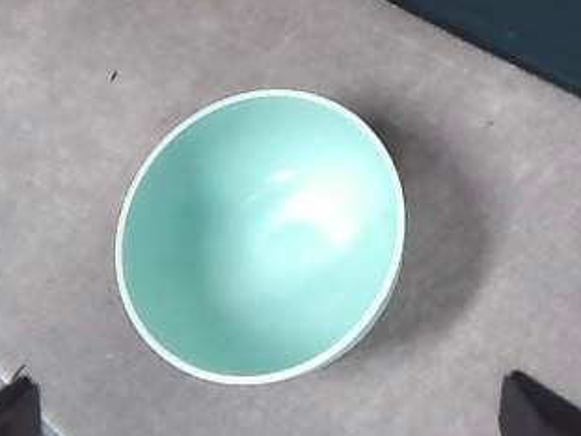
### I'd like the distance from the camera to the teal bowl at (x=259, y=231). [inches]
Approx. 14.9 in

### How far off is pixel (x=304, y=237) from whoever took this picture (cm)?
Approx. 37.3 cm

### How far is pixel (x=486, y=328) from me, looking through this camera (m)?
Approx. 0.343 m

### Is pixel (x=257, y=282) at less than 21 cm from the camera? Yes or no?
No

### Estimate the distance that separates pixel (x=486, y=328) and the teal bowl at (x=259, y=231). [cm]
Approx. 10.7 cm

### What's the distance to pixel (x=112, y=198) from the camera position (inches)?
Approx. 16.5 in

